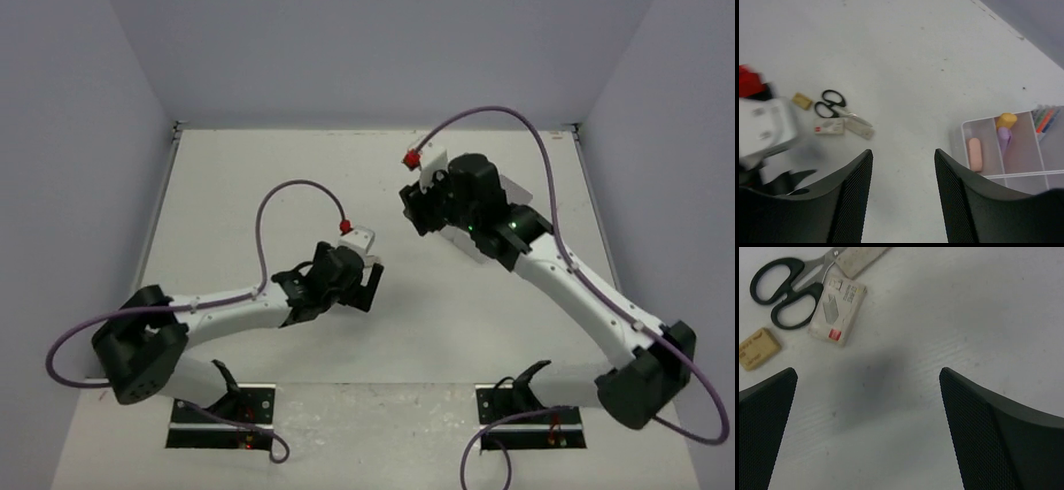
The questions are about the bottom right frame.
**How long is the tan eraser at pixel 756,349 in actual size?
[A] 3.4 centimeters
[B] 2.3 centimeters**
A

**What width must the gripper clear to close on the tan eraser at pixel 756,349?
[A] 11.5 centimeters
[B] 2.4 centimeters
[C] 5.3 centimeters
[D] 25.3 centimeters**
B

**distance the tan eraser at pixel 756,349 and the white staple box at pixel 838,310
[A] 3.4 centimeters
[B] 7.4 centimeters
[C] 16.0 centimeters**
B

